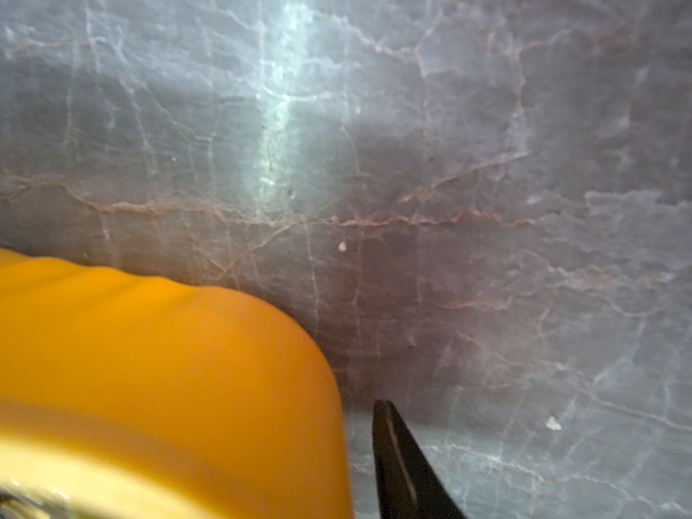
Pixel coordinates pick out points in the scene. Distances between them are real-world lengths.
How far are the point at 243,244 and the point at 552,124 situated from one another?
9.3 cm

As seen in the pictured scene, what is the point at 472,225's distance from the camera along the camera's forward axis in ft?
0.29

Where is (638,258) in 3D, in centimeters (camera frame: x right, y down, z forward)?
(8.6, 0.0, 9.1)

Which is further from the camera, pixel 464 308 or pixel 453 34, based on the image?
pixel 464 308

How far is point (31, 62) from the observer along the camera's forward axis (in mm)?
75

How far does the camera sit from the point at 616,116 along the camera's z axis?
0.08 m

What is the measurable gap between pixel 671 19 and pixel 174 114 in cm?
12.9

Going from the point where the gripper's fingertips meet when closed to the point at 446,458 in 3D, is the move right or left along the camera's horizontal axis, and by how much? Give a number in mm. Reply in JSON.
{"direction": "right", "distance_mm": 42}

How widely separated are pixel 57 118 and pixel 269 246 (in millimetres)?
70

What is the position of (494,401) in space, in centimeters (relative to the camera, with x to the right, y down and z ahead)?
(5.1, 4.6, 10.5)

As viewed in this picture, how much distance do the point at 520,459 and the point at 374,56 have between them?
0.443ft

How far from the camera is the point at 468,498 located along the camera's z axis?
0.382ft

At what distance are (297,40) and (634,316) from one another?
0.413 ft

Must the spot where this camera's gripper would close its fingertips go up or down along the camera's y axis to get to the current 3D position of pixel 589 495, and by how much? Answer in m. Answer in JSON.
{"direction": "down", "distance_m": 0.033}

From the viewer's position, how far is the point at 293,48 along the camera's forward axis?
0.248 feet

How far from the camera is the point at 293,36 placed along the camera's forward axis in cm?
7.5

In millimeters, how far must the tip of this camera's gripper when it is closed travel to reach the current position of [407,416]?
29

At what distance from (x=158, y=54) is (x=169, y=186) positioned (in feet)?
0.11

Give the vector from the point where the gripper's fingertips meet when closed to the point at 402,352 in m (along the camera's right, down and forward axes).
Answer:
(0.024, -0.021, 0.004)

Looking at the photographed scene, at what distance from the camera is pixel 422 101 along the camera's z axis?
0.08 meters

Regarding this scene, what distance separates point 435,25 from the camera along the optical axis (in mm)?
75

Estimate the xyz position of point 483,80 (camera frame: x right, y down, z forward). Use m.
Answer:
(0.036, -0.044, 0.078)

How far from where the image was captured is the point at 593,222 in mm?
88

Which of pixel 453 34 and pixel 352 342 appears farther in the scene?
pixel 352 342
